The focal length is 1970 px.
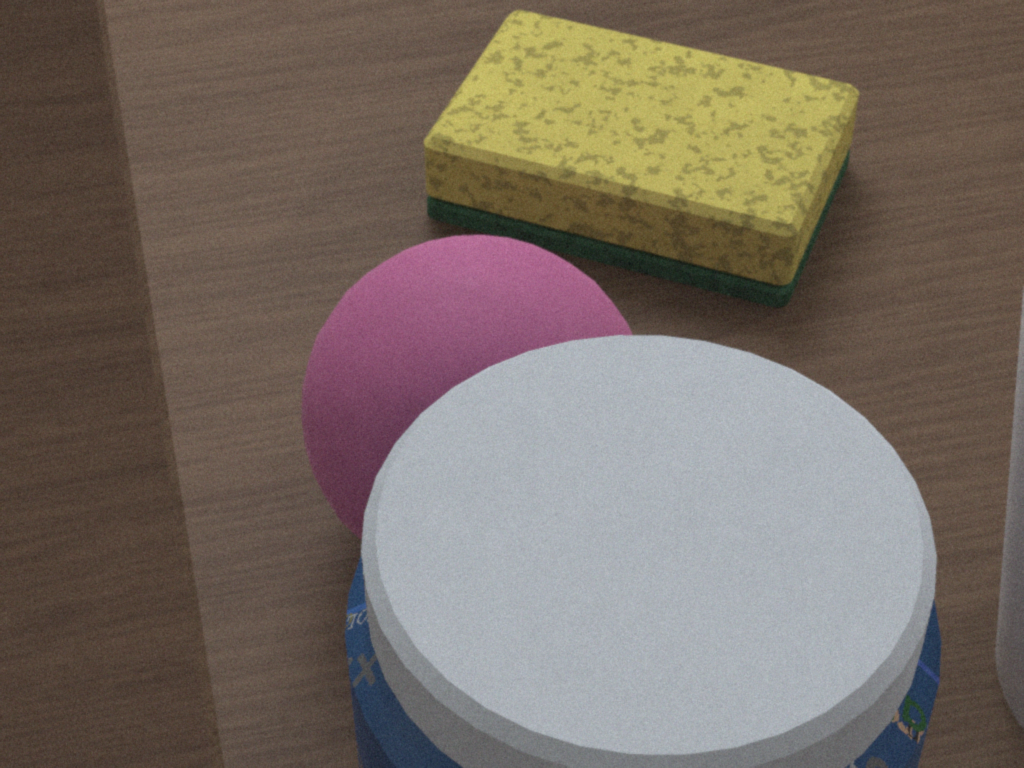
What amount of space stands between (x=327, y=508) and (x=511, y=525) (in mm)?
148

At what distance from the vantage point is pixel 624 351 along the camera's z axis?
285mm

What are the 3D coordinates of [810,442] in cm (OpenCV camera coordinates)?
(4.1, 0.8, 27.2)

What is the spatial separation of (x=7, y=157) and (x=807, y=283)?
48.31 inches

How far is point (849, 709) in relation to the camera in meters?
0.242

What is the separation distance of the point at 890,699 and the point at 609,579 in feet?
0.127

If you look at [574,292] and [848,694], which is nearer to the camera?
[848,694]

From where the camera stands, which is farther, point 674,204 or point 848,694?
point 674,204

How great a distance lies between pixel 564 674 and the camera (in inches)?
9.63

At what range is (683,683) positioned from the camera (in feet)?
0.799

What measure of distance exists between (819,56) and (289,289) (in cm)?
15.8

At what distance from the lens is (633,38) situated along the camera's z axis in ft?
1.566

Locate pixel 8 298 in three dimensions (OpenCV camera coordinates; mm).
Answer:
(-373, -63, 1458)

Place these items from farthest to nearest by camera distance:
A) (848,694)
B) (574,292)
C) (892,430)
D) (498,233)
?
(498,233) > (892,430) > (574,292) > (848,694)

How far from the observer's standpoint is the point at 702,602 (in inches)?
9.94

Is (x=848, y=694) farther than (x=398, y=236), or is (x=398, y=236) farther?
(x=398, y=236)

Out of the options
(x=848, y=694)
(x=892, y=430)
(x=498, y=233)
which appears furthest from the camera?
(x=498, y=233)

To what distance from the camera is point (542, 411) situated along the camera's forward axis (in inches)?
10.88

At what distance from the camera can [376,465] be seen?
351 mm

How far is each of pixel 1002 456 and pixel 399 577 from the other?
0.198 meters

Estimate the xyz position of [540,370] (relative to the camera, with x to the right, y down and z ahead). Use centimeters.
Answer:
(0.4, -0.2, 28.2)

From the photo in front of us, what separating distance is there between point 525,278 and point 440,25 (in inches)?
7.25

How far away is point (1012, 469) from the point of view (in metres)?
0.337
